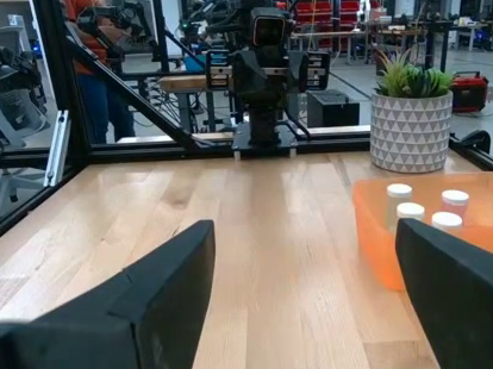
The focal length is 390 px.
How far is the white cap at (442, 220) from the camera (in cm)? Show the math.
Physical size ~ 2.9 cm
Edges: (431, 220), (462, 220)
Apparent size = 462 - 431 = 31 px
Distance = focal length * physical size / apparent size = 390 * 2.9 / 31 = 36.5 cm
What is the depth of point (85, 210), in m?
0.575
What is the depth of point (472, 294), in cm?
7.6
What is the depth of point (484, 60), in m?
4.685
